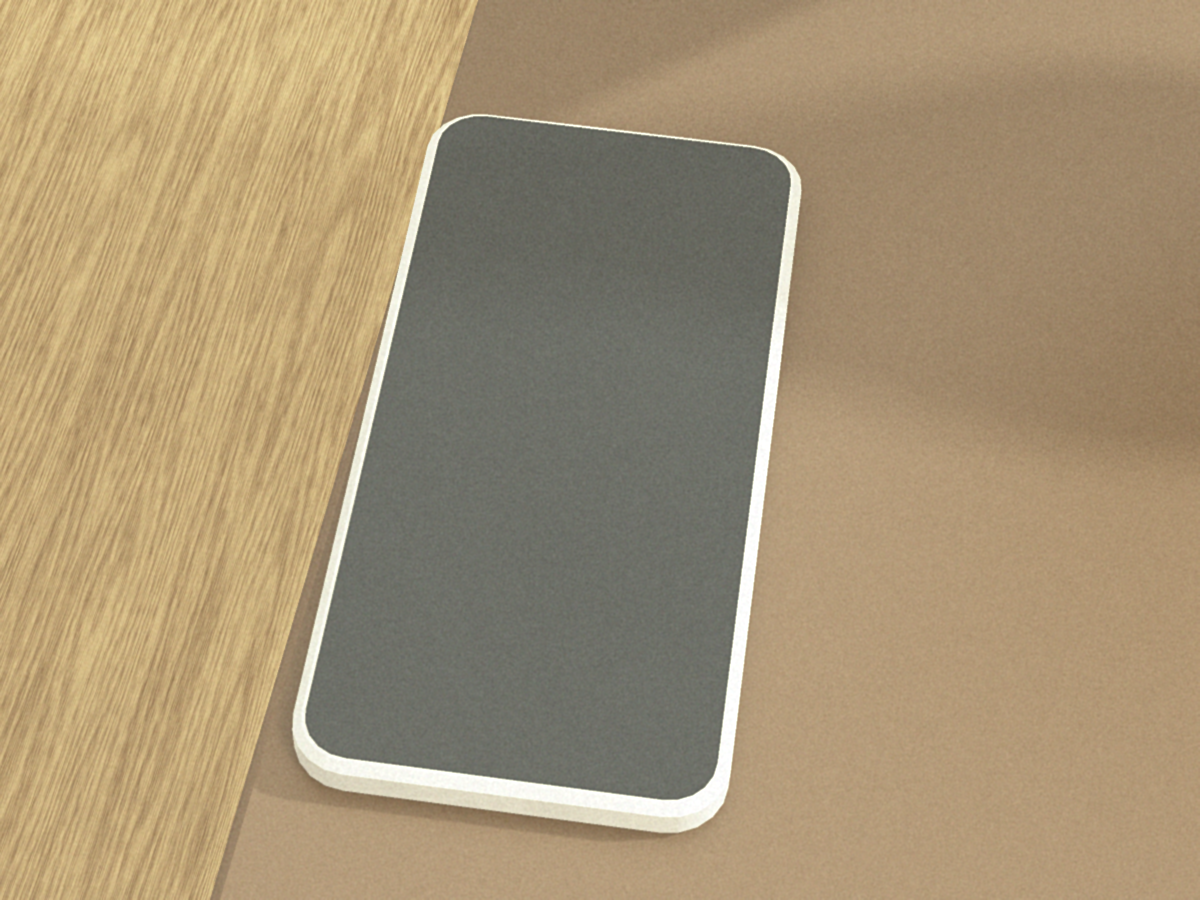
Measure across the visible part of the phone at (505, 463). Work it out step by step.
Real size ≈ 6.9 cm
Edges: (357, 445), (763, 496)
Size in the image = sqrt((763 - 357)^2 + (496 - 445)^2) = 409 px
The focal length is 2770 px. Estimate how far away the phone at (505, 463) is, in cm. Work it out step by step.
Depth = focal length * real size / size in the image = 2770 * 6.9 / 409 = 46.7 cm
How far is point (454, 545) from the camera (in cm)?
45.9
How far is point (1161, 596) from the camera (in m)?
0.467
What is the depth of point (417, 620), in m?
0.450
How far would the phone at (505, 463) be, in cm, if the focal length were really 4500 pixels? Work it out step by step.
Depth = focal length * real size / size in the image = 4500 * 6.9 / 409 = 75.9 cm
